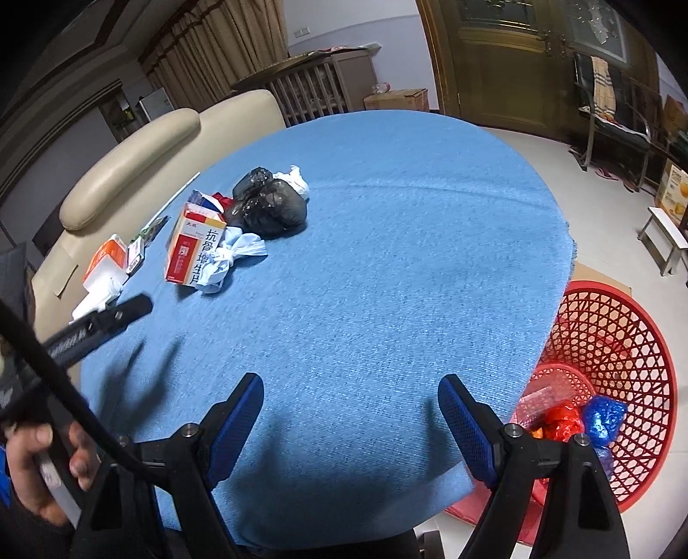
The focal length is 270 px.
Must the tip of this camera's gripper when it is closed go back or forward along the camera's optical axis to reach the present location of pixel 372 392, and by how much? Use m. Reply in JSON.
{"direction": "forward", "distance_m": 0.027}

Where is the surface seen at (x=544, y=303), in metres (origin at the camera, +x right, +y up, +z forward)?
(0.143, -0.001, 0.155)

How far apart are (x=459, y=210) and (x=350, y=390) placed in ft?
0.648

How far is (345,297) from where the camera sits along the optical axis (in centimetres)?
20.6

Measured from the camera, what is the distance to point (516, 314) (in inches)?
6.19

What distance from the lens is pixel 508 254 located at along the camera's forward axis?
188 mm

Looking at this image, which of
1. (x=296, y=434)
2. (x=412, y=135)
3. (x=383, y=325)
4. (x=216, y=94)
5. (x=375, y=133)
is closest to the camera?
(x=296, y=434)

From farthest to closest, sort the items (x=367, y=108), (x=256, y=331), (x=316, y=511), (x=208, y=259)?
(x=367, y=108) → (x=208, y=259) → (x=256, y=331) → (x=316, y=511)

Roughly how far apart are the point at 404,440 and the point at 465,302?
10.2 centimetres

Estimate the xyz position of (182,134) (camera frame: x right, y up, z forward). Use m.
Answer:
(-0.497, 0.505, 0.556)

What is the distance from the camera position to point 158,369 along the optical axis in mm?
215

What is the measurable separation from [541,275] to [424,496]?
0.178 metres

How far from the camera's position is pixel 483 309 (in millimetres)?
167

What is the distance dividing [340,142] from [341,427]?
479 millimetres

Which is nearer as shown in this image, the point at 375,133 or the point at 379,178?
the point at 379,178

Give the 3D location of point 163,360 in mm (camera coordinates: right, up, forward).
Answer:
(-192, -60, 220)

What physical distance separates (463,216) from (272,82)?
238.2cm

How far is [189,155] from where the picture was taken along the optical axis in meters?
0.615

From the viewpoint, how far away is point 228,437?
7.3 centimetres

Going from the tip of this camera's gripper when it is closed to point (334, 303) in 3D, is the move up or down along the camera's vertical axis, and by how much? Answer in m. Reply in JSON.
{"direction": "up", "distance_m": 0.036}

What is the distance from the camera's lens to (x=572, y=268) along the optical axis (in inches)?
6.99

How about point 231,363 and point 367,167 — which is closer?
point 231,363

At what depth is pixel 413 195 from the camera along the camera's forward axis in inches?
10.53

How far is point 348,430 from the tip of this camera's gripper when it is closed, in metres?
0.042

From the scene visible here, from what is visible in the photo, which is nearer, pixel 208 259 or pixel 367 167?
pixel 208 259

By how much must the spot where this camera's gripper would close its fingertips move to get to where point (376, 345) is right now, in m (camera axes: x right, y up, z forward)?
(0.018, 0.008, 0.045)

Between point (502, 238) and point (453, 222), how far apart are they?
4.9cm
